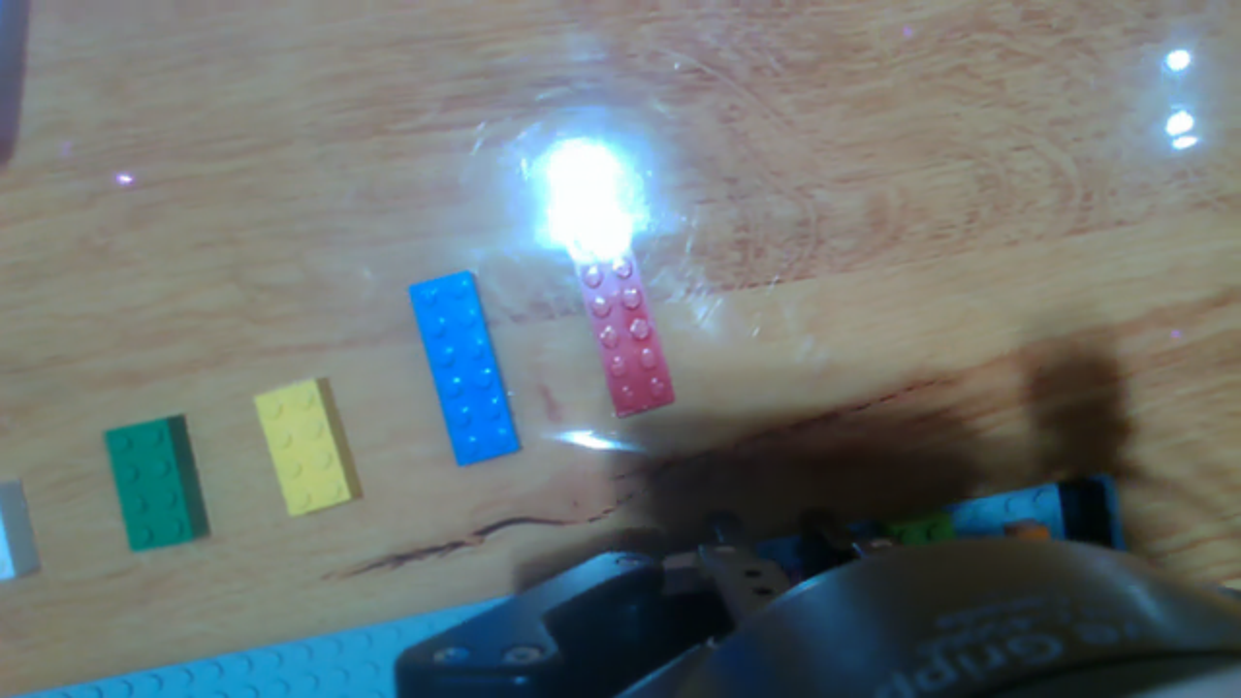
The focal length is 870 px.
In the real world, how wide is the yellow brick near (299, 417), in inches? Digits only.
0.7
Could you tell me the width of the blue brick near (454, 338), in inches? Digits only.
0.6
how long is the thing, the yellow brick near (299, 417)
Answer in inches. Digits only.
1.2
